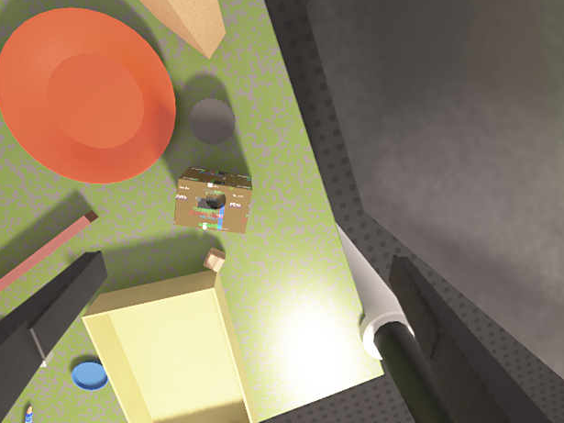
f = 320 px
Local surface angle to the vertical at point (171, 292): 1 deg
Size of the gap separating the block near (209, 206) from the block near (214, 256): 54 mm
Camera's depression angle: 71 deg
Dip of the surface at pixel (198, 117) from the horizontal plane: 0 deg
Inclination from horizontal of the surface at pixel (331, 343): 0 deg
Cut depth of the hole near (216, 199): 7 mm
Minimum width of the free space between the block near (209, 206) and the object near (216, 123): 34 mm
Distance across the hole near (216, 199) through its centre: 22 mm
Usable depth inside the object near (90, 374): 6 mm
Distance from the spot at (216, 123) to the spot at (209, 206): 102 mm
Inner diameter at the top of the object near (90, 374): 48 mm
